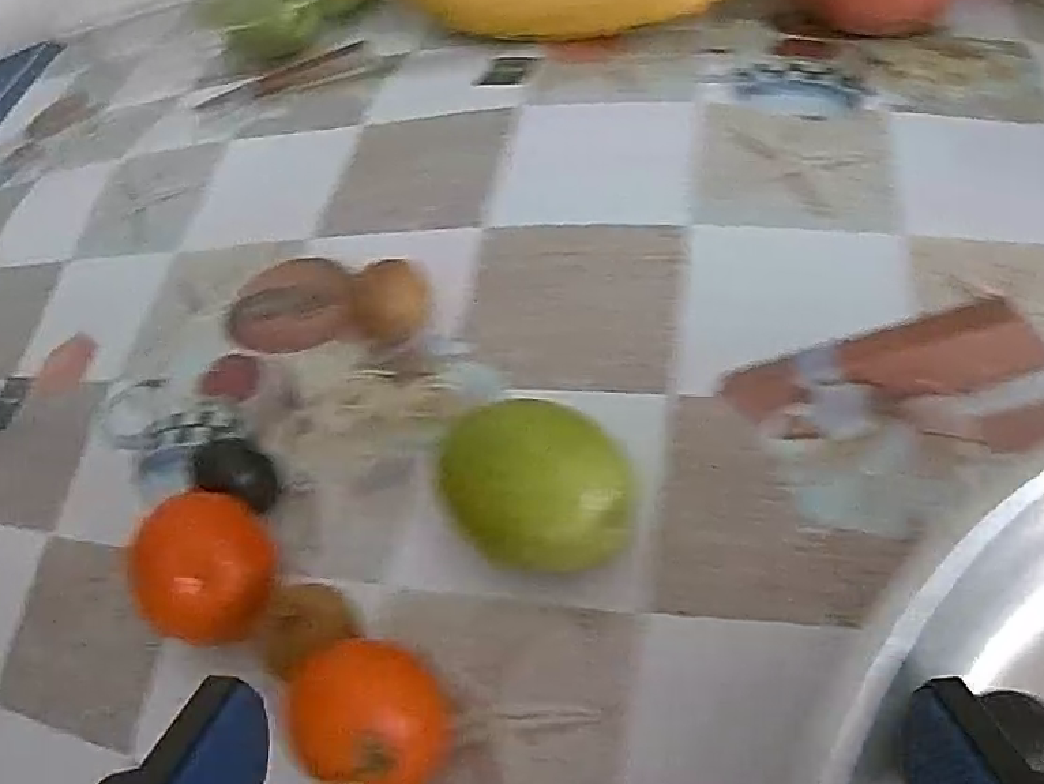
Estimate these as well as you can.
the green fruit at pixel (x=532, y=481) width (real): 44 mm
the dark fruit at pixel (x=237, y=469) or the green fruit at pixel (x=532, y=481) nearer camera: The green fruit
